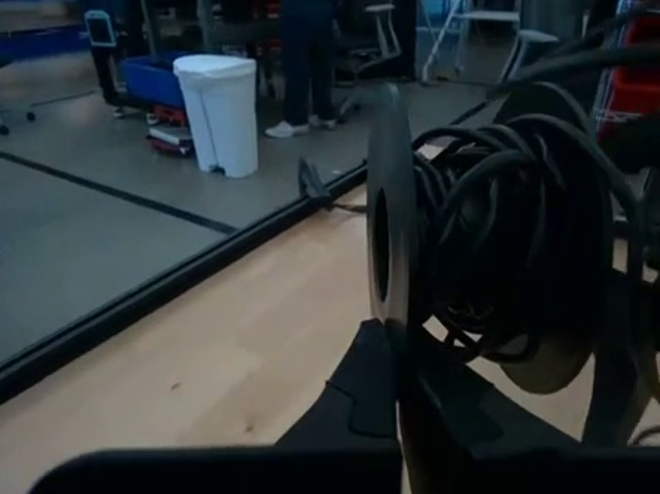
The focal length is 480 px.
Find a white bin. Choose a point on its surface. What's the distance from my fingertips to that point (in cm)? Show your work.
Where the fingertips would meet: at (401, 350), depth ~ 11.0 cm
White bin: at (215, 76), depth ~ 251.5 cm
Ahead = object depth - fingertip depth = 251.5 - 11.0 = 240.5 cm
Right of the fingertips ~ -74.8 cm
Down from the fingertips ~ -101.2 cm
Distance = sqrt(ahead**2 + right**2 + down**2) = sqrt(240.5**2 + (-74.8)**2 + (-101.2)**2) = 271.4 cm
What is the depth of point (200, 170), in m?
2.945
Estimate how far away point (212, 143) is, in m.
2.785
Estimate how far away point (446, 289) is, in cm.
11.5
